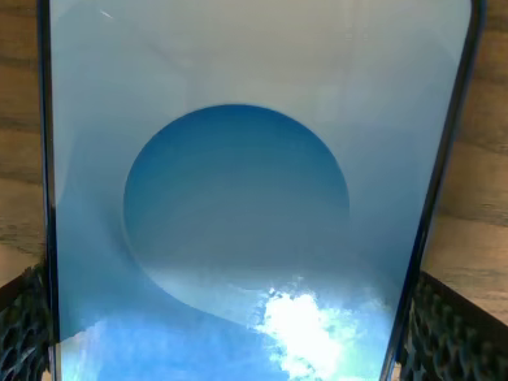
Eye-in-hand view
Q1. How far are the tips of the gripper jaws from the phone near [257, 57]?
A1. My estimate: 5 cm.

